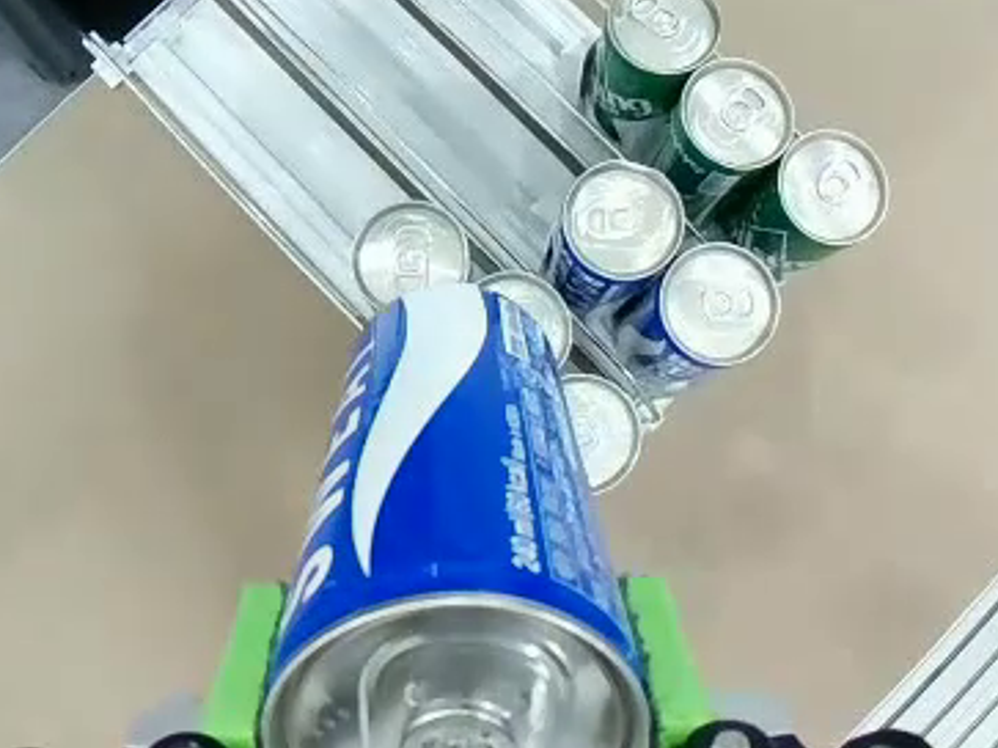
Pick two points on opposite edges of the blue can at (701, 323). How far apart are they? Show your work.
Real span ≈ 4.7 cm
Edge pixels: (660, 278), (736, 361)
Apparent span = √((736 - 660)² + (361 - 278)²) = 113 px
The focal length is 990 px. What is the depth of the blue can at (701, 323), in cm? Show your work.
Depth = focal length × real span / apparent span = 990 × 4.7 / 113 = 41.2 cm
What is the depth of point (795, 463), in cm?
53.1
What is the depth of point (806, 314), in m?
0.541
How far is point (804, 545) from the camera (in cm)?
52.5
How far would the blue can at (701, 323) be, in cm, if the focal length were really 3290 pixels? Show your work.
Depth = focal length × real span / apparent span = 3290 × 4.7 / 113 = 136.8 cm
